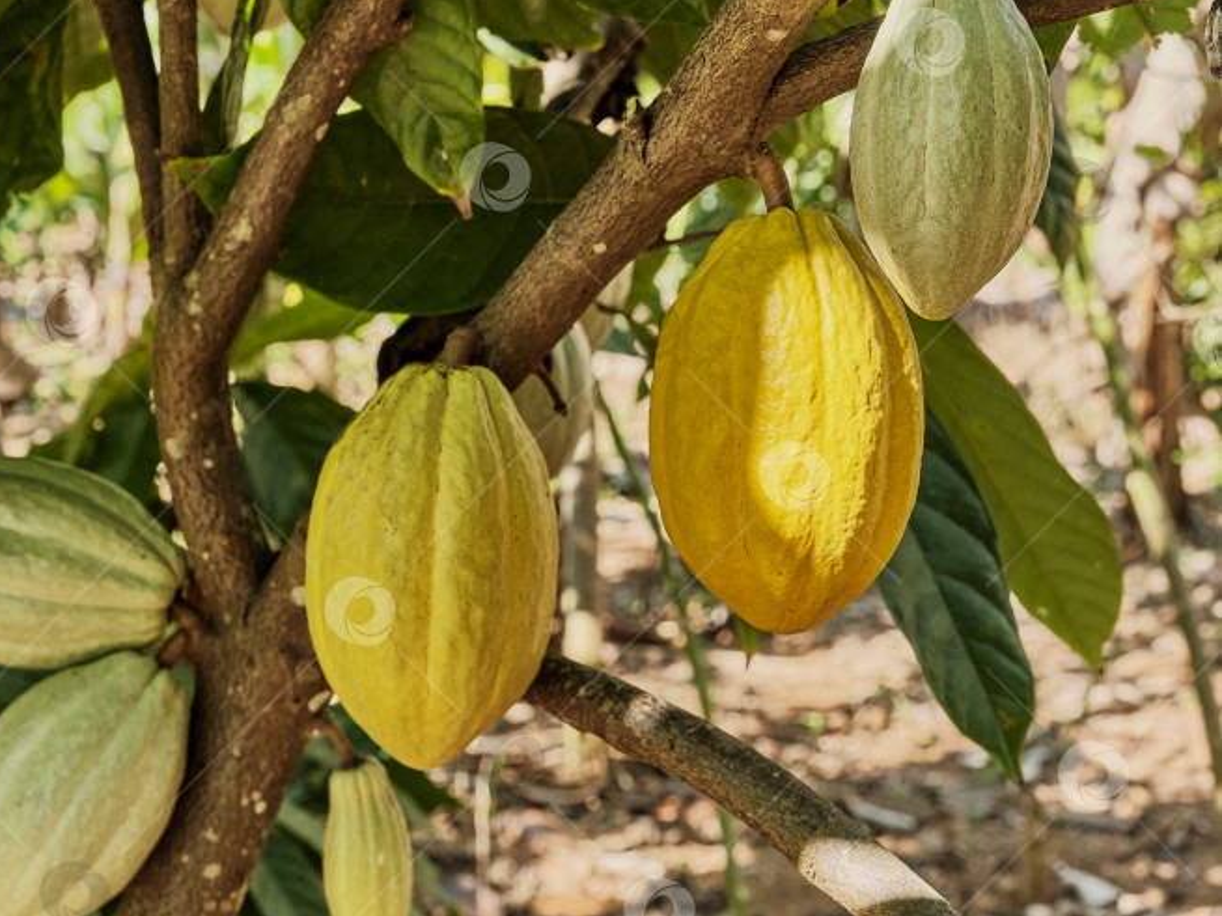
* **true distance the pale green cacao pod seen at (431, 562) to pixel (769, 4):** 26.2 centimeters.
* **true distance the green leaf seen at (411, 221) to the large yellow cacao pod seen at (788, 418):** 30.8 centimeters.
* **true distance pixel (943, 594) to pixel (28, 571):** 47.4 centimeters.
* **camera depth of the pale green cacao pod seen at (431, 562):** 87.4 centimeters.
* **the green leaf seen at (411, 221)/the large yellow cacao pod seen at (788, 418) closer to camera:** The large yellow cacao pod.
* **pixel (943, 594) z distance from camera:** 111.8 centimeters.
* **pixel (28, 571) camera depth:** 104.9 centimeters.
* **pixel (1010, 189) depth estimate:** 77.5 centimeters.
